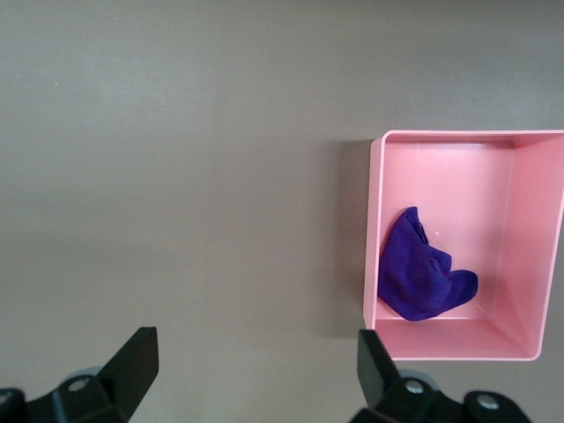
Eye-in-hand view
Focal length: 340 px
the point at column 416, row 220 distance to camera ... 54 cm
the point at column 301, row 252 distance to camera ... 56 cm
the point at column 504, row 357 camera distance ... 49 cm
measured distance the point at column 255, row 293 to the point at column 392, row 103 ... 37 cm
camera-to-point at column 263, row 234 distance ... 56 cm
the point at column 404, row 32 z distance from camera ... 49 cm
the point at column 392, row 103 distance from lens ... 51 cm
